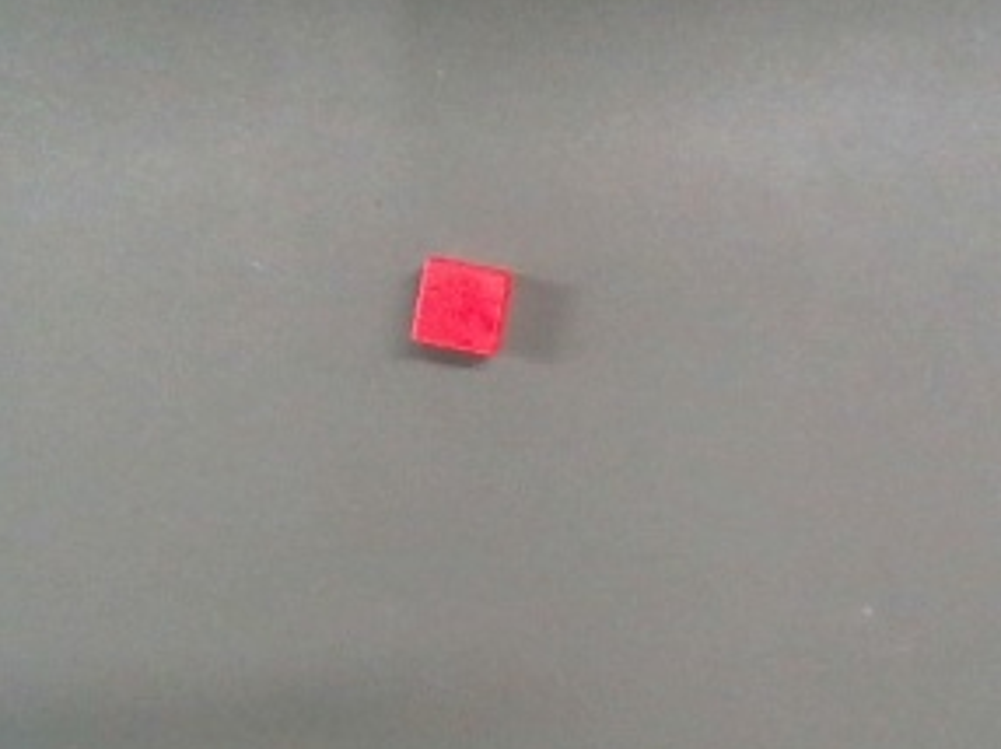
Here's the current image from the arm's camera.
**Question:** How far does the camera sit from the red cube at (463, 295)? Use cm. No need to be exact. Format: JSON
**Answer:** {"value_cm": 60}

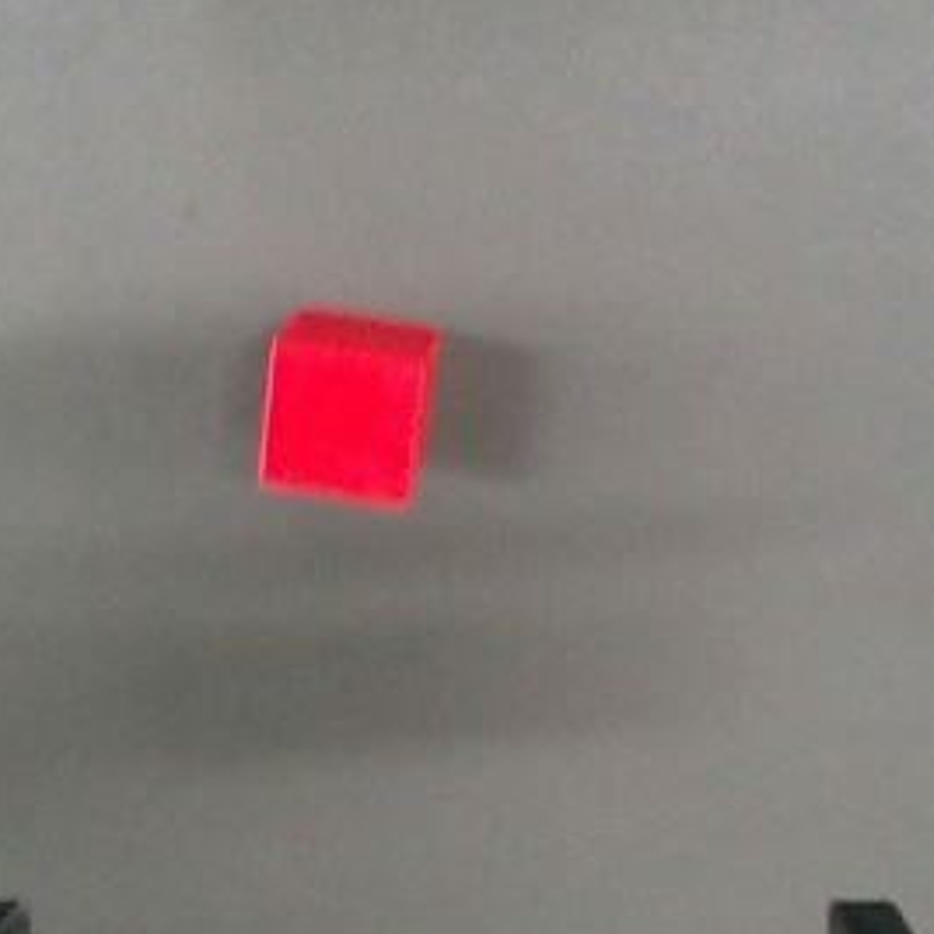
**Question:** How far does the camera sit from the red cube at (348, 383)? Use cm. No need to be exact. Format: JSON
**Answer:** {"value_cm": 31}

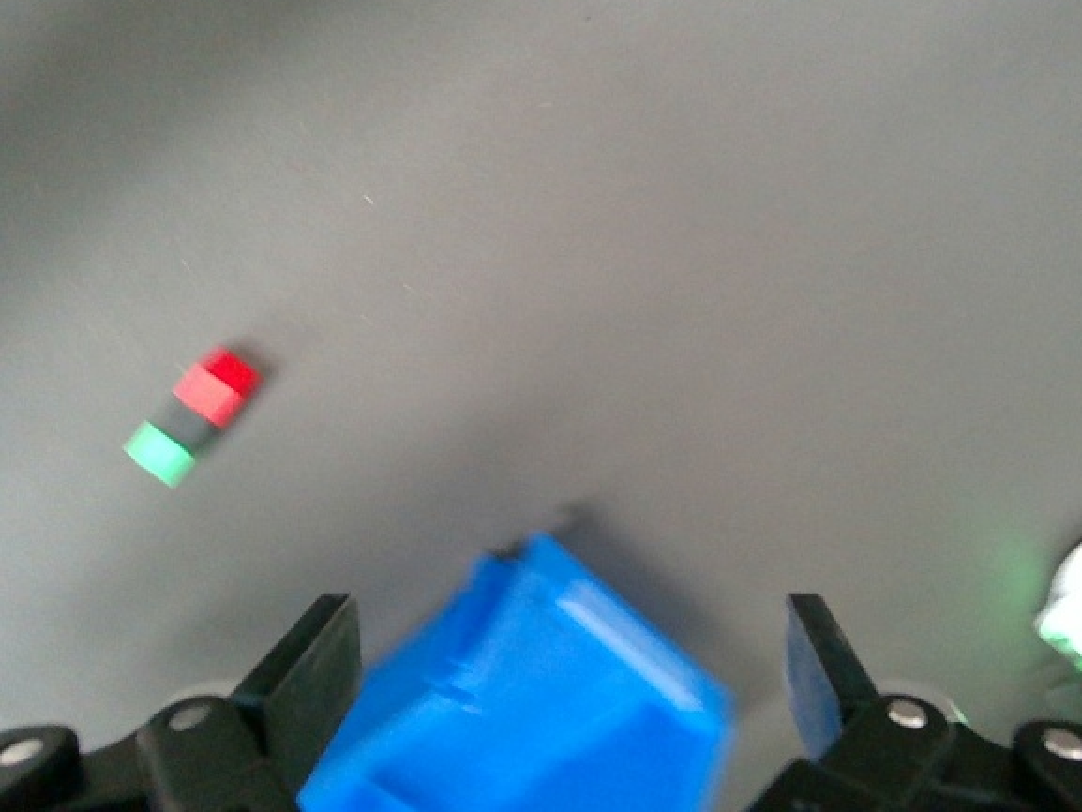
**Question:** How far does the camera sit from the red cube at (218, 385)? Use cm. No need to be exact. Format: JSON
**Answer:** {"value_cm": 54}

